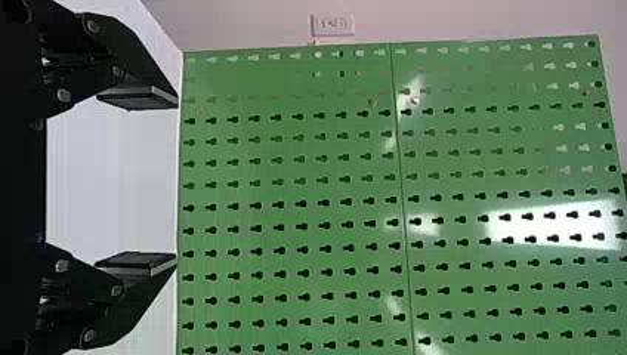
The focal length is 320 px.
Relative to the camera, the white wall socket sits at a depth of 930 mm.
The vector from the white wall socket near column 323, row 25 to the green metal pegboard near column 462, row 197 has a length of 616 mm.
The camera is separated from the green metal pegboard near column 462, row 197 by 720 mm.
